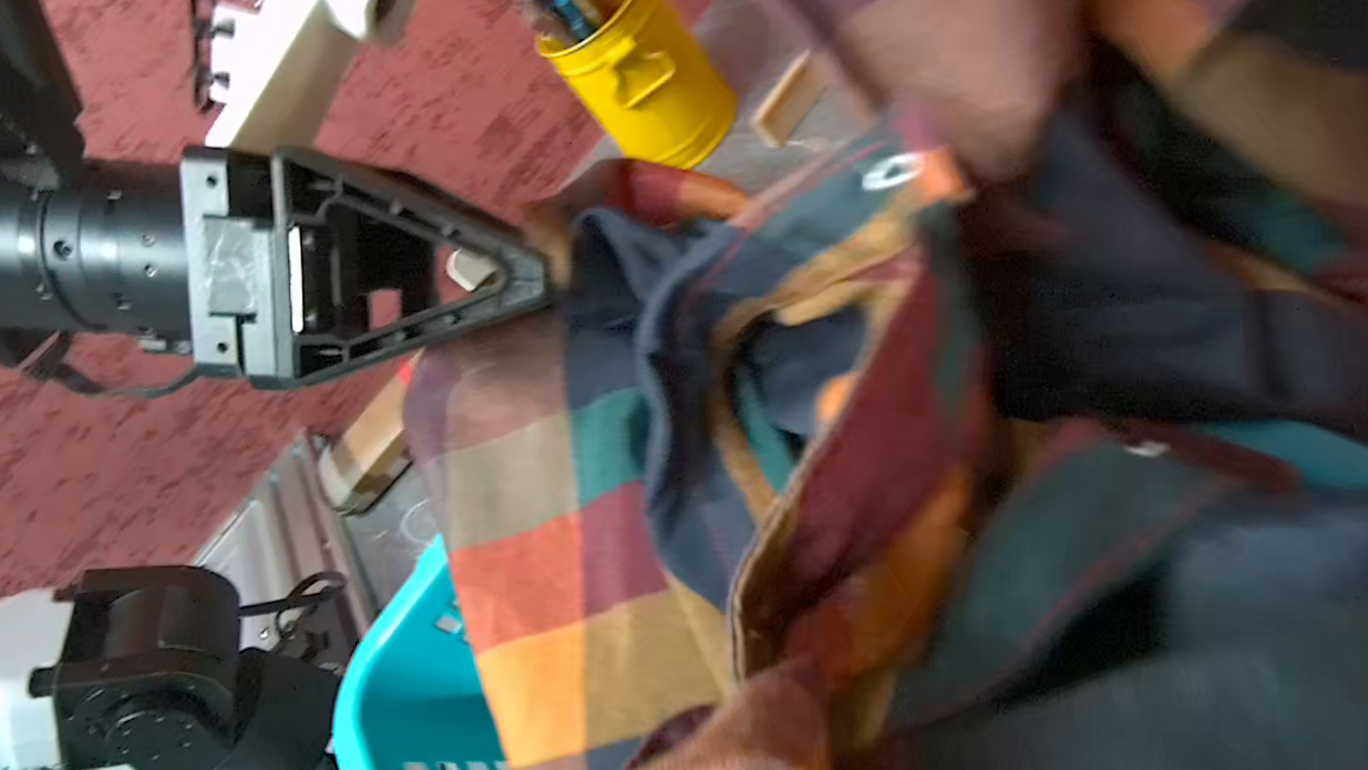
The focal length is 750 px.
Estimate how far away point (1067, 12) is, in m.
0.168
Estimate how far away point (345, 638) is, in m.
0.489
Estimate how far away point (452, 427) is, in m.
0.261
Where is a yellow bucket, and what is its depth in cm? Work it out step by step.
Position in the image: (638, 71)
Edge pixels: (591, 112), (691, 30)
Apparent size = √((691 − 591)² + (112 − 30)²) = 129 px
True size ≈ 8.7 cm
Depth = focal length × true size / apparent size = 750 × 8.7 / 129 = 50.6 cm
